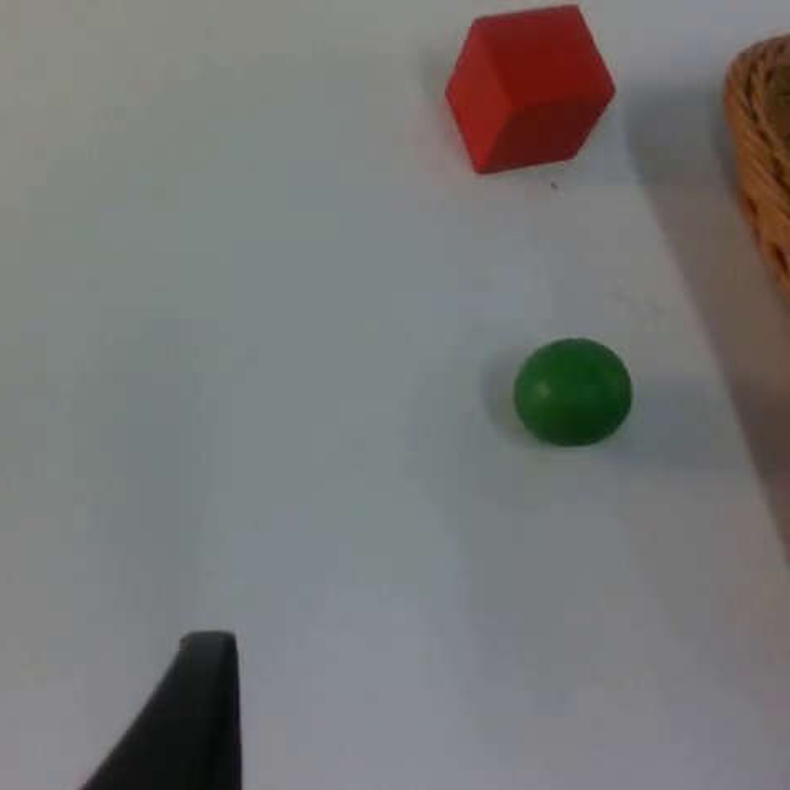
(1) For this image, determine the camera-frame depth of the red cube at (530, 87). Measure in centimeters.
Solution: 42 centimetres
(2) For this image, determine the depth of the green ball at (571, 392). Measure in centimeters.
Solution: 38 centimetres
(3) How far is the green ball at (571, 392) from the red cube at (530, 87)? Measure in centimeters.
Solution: 13 centimetres
